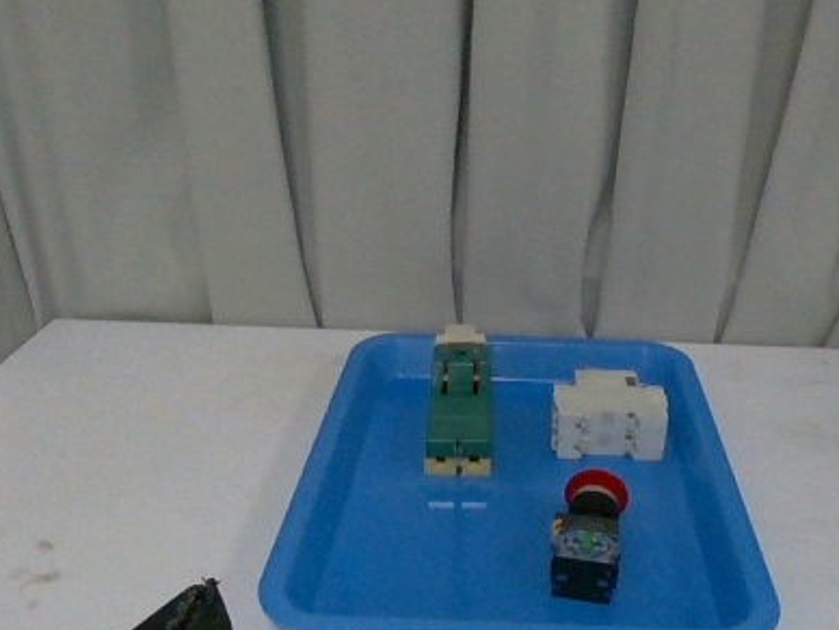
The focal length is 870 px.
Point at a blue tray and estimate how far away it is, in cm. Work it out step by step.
Position in the image: (392, 555)
Opposite edges: (300, 486), (741, 500)
Size in pixels = √((741 − 300)² + (500 − 486)²) = 441 px
Actual size ≈ 25.5 cm
Depth = focal length × actual size ÷ size in pixels = 870 × 25.5 ÷ 441 = 50.3 cm
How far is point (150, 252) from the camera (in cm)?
72.0
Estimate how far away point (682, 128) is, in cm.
62.9
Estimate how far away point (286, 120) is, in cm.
64.5
